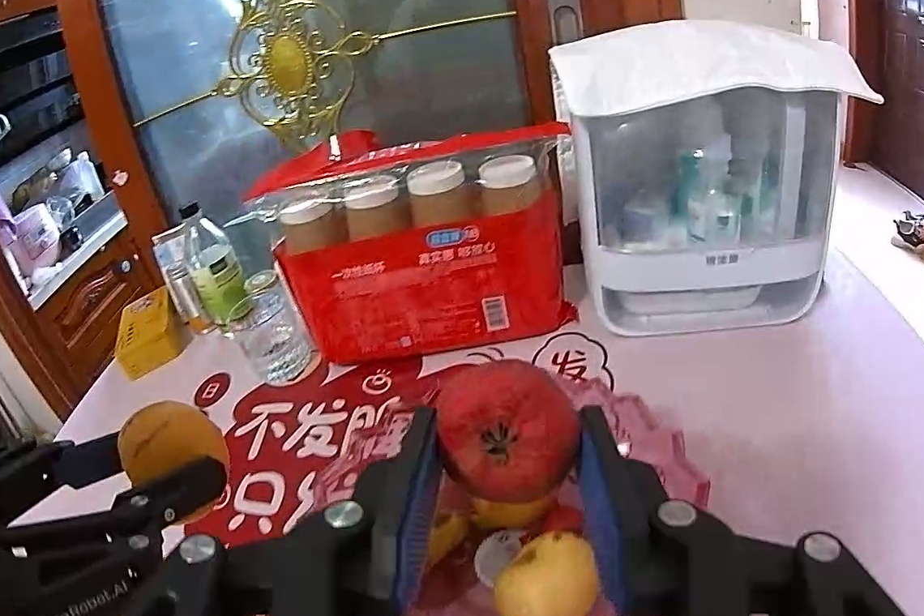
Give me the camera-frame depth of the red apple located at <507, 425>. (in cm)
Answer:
10.1 centimeters
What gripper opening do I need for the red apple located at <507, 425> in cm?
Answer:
3.0 centimeters
